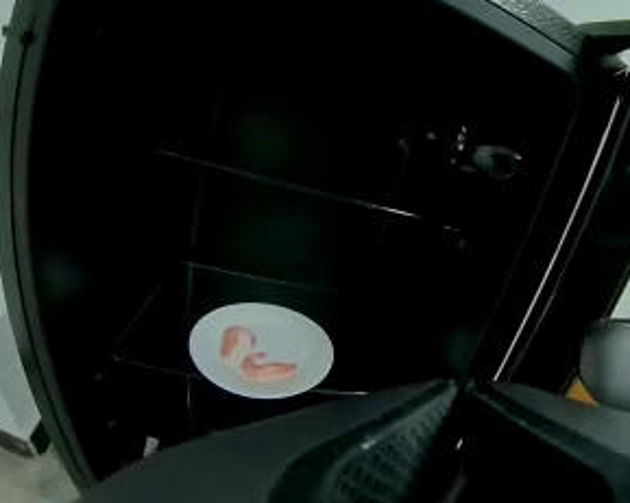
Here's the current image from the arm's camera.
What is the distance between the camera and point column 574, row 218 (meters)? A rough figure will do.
0.16 m
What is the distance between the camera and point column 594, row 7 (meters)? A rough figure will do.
0.33 m
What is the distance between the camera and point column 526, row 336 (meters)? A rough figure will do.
0.20 m
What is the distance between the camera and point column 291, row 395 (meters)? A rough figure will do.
0.34 m
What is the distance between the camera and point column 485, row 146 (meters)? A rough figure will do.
0.22 m
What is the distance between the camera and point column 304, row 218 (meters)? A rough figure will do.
0.52 m
